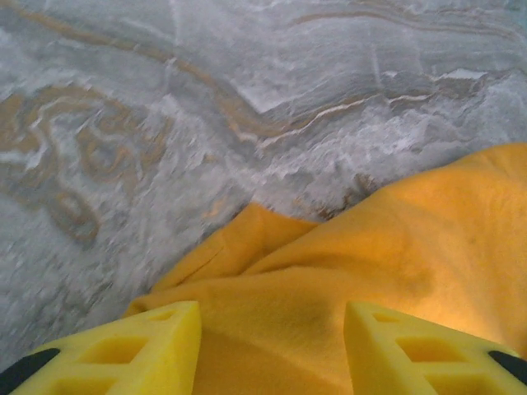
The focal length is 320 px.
9.4 centimeters forward along the gripper axis — would that still leave it short of the cloth located at column 432, row 248? Write 1 for yes and 0 for no.
=> 0
can u tell if the cloth located at column 432, row 248 is left or right of gripper
=> right
